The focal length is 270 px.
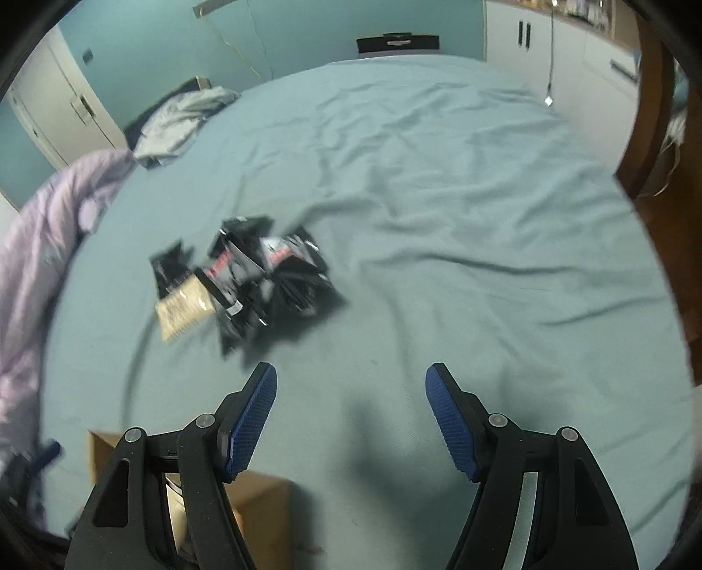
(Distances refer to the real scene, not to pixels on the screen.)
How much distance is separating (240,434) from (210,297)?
20.8 centimetres

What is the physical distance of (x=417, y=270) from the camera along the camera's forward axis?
0.221m

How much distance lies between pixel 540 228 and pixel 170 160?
67.1 centimetres

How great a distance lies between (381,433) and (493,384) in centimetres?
9.0

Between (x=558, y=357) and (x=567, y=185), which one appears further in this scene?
(x=567, y=185)

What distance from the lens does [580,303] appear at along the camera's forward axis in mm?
177

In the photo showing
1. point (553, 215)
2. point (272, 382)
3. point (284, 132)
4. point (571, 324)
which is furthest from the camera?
point (284, 132)

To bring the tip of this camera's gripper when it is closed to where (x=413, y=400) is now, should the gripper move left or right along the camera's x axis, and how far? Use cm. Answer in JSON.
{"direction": "right", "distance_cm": 4.4}

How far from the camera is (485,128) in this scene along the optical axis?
29.3 cm

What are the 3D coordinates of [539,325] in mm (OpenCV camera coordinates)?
(154, 22, 181)

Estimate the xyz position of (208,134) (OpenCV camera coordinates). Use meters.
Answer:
(-0.315, -0.361, 0.455)

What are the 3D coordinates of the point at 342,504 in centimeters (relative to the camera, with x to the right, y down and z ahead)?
(-0.6, 15.4, 15.8)

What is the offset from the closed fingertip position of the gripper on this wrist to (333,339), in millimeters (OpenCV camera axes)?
(-15, -4, 84)

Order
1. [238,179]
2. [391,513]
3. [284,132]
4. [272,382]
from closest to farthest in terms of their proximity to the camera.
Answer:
[272,382] → [391,513] → [238,179] → [284,132]

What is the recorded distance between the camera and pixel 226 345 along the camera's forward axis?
0.647 ft

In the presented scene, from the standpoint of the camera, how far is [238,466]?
6.5 cm

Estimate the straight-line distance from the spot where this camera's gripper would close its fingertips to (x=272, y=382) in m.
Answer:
0.040

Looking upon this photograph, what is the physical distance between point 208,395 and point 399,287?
195 mm

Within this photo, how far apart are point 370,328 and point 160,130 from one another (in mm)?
690

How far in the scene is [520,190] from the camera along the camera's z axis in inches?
9.35

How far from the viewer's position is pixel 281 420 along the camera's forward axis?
0.633 feet

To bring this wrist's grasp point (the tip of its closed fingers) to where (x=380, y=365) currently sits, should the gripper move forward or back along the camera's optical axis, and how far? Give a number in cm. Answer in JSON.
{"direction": "forward", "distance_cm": 6.8}

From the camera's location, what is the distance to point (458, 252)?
0.218 m

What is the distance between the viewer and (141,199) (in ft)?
1.314

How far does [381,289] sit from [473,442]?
16.4cm

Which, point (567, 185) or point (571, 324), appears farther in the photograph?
point (567, 185)
